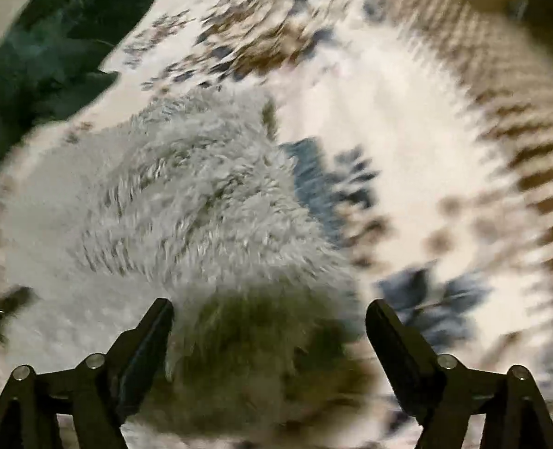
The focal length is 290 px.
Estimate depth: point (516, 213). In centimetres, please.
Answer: 22.6
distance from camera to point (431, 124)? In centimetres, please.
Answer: 28.3
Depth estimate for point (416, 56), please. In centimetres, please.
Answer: 32.3
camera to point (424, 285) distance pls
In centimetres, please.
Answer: 24.2
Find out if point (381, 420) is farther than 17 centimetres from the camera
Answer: yes
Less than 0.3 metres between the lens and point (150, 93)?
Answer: no
